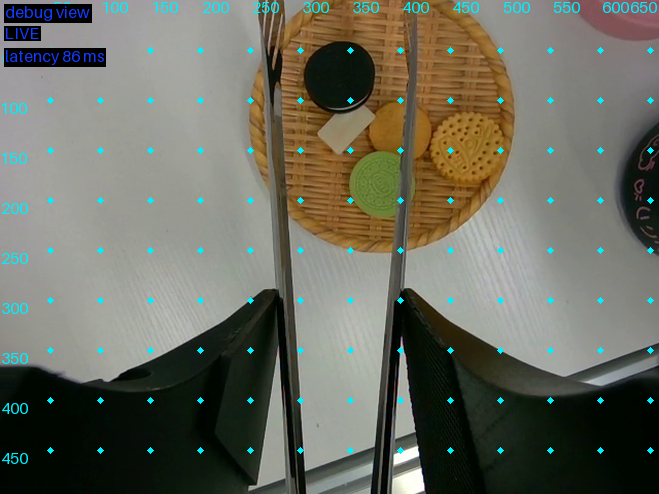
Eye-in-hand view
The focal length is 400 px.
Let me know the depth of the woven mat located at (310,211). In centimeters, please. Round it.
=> Approx. 28cm
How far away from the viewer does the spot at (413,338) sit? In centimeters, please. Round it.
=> Approx. 12cm
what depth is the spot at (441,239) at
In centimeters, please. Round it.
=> Approx. 30cm
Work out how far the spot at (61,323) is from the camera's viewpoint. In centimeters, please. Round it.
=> Approx. 31cm
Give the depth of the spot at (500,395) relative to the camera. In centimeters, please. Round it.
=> Approx. 6cm
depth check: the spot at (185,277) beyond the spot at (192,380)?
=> Yes
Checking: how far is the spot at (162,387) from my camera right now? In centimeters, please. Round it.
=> Approx. 6cm
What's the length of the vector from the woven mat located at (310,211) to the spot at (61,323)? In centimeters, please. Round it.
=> Approx. 21cm
